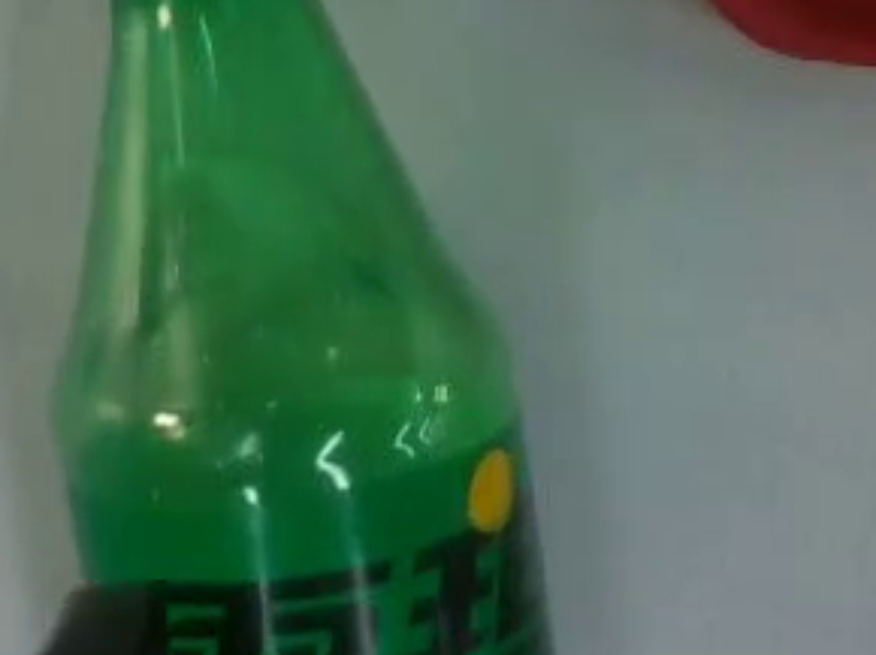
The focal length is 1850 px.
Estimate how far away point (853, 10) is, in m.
0.285
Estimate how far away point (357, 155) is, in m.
0.240
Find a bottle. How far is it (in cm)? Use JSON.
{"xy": [291, 448], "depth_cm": 22.1}
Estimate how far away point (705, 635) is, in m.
0.296
